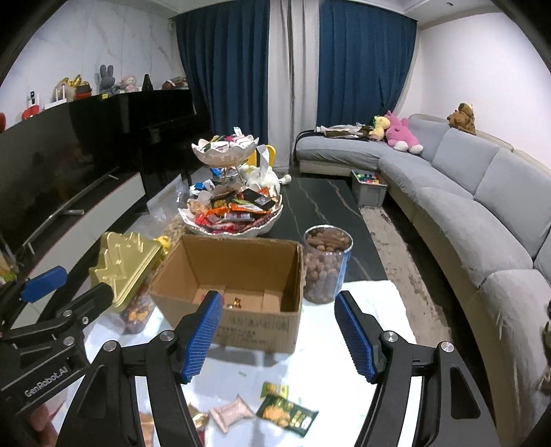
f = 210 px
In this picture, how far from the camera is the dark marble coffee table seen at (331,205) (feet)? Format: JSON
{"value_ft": 2.6}

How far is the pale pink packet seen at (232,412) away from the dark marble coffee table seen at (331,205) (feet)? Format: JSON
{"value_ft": 2.4}

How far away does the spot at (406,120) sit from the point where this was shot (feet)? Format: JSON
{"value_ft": 6.4}

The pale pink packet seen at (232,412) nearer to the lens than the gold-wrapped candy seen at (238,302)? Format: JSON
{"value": true}

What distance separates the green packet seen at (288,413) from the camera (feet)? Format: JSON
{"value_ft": 0.8}

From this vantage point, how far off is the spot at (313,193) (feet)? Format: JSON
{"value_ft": 2.9}

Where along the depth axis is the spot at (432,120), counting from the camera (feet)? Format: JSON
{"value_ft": 5.4}

